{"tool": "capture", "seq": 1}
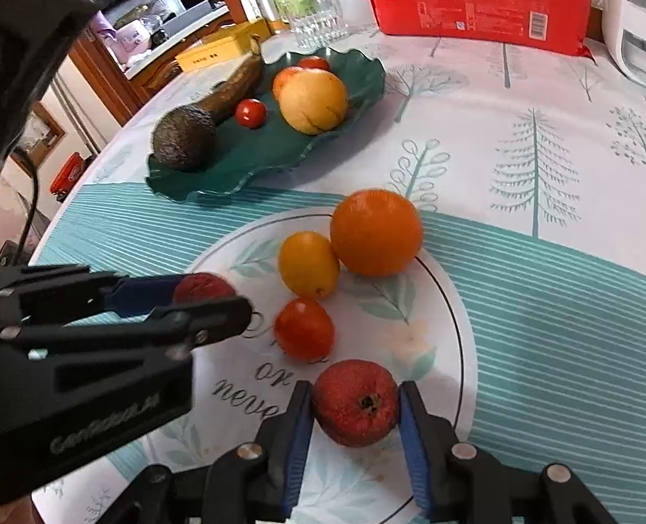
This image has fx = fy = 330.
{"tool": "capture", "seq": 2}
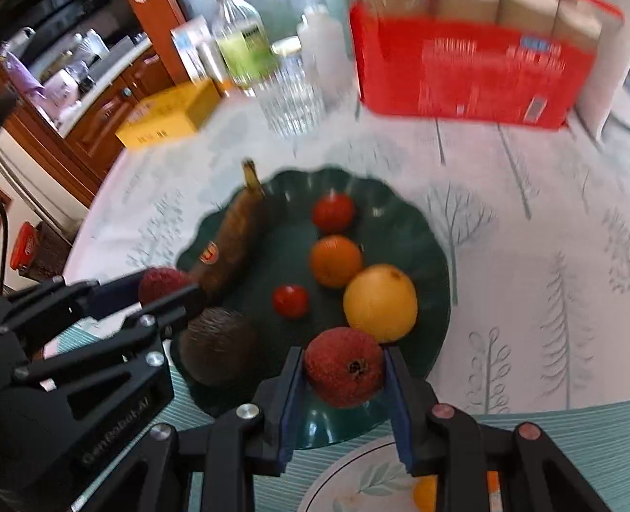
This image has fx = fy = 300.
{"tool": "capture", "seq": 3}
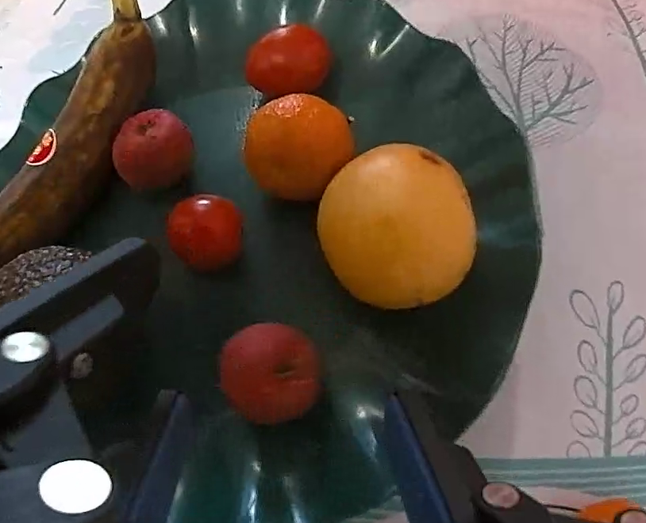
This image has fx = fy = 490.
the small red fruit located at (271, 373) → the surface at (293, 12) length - 6.4 in
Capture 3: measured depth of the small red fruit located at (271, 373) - 5.6 in
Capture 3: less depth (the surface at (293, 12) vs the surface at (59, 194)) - The surface at (59, 194)
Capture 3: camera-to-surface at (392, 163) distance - 5.5 in
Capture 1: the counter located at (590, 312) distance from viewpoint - 4.7 in
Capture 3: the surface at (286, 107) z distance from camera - 6.4 in
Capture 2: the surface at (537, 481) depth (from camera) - 1.5 in
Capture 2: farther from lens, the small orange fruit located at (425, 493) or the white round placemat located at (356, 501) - The white round placemat
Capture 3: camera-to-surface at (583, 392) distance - 6.4 in
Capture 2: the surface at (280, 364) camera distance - 8.6 in
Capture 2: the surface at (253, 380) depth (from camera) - 7.9 in
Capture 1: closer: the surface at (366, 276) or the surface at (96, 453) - The surface at (96, 453)
